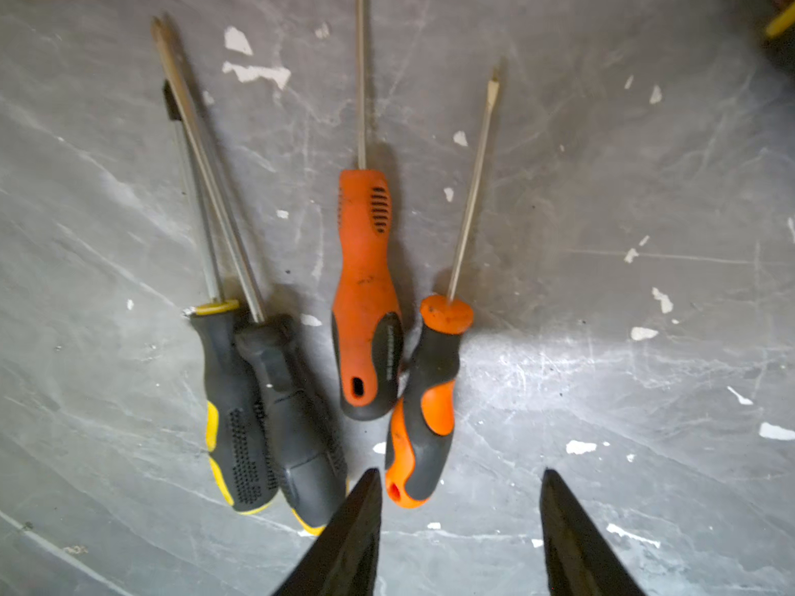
Identify whether the screwdriver at (x=422, y=420) is left or right of the gripper in the image.
=> left
How far forward until the jaws are level with the screwdriver at (x=422, y=420), in cm? Round it.
=> 4
